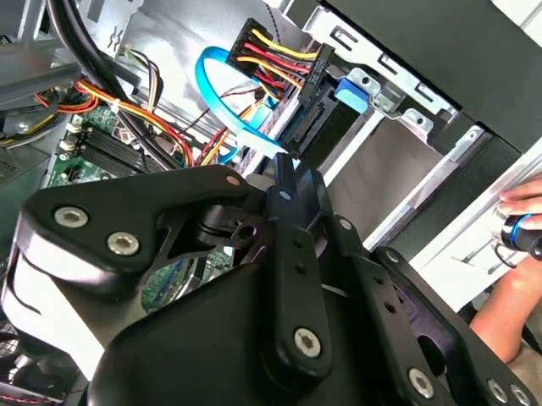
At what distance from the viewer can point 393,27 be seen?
0.135 m

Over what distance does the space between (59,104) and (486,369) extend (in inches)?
12.90

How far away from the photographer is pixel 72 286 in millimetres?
68

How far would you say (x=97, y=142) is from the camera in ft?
1.044

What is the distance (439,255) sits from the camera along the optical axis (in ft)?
1.337

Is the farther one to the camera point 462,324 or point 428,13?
point 428,13

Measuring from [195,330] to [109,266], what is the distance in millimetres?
21

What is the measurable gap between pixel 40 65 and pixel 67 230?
0.717 feet

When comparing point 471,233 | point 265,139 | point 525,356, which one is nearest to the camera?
point 265,139

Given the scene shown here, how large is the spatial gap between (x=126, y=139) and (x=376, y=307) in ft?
0.936

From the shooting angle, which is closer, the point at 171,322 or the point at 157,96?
the point at 171,322

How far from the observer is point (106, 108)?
31.0 centimetres

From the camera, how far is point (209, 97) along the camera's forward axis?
0.538 feet

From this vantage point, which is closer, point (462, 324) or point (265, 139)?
point (462, 324)

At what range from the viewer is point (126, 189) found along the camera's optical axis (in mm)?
85

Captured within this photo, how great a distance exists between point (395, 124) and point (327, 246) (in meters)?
0.200

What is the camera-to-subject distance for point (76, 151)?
12.42 inches

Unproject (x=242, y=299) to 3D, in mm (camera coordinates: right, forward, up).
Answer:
(-6, 77, -23)

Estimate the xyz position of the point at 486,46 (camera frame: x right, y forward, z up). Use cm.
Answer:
(9.0, 13.9, 6.5)

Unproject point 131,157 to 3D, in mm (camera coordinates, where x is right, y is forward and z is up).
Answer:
(-135, 326, 42)

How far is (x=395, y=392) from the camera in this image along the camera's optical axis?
0.205 feet

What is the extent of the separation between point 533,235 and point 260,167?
32.0 centimetres

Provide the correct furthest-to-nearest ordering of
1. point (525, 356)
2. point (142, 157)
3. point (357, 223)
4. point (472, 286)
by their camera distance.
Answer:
point (525, 356) → point (472, 286) → point (142, 157) → point (357, 223)
